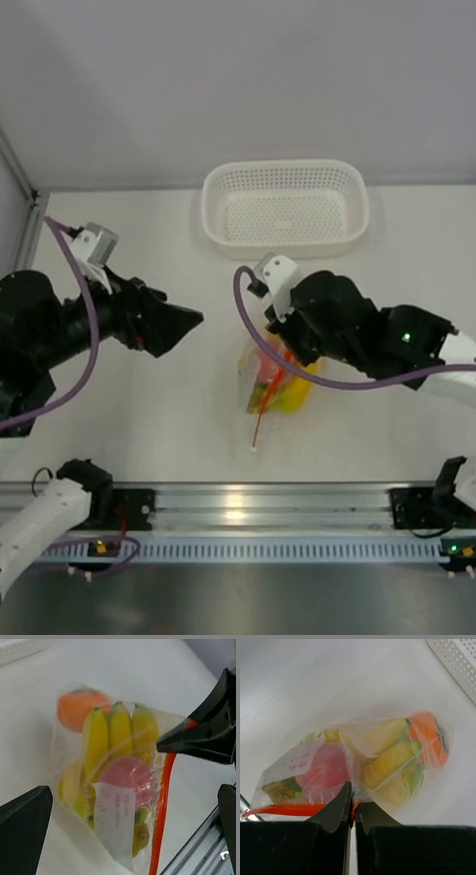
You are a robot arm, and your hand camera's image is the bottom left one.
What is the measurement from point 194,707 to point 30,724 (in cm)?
41.1

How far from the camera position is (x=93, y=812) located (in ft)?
1.218

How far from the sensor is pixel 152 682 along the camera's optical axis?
70.7 cm

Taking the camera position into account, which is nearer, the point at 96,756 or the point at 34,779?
the point at 96,756

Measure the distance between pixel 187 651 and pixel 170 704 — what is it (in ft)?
0.744

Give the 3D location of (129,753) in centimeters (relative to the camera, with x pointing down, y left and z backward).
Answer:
(-0.4, -1.3, -33.9)

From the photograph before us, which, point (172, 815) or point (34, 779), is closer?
point (34, 779)

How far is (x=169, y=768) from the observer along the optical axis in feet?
1.115

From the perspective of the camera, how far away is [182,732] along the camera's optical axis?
29.0cm

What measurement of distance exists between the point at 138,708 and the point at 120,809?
121mm

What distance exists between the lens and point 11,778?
479 millimetres

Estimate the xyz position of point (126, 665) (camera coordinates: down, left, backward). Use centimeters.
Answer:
(-22.0, -2.0, -69.6)

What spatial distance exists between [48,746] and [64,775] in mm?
138

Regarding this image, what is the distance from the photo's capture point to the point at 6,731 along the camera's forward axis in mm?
509

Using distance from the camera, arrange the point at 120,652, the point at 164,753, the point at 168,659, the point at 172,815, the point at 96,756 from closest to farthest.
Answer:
the point at 164,753, the point at 96,756, the point at 172,815, the point at 120,652, the point at 168,659

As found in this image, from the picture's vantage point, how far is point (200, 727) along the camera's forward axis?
0.270 metres

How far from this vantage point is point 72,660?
0.634 metres

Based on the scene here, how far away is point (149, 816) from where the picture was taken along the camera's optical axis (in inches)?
13.77

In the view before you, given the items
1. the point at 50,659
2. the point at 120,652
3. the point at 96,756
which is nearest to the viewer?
the point at 96,756

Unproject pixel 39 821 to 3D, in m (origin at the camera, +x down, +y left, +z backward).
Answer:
(0.029, 0.036, -0.134)

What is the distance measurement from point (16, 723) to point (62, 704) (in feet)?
0.497

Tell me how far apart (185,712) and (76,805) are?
0.429 m

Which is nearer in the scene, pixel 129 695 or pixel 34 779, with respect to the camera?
pixel 34 779
